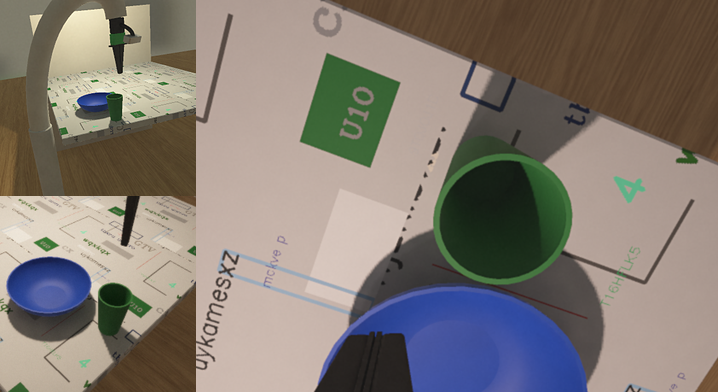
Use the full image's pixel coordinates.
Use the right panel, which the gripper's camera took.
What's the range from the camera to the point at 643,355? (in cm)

It's about 36.4 cm away.

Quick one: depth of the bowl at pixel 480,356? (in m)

Close to 0.355 m.

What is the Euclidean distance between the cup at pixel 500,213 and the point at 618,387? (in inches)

roughly 7.6 in

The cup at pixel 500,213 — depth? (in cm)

Somewhere near 29.3 cm.

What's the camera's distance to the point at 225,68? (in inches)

11.3 in or so.

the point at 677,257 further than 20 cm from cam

yep

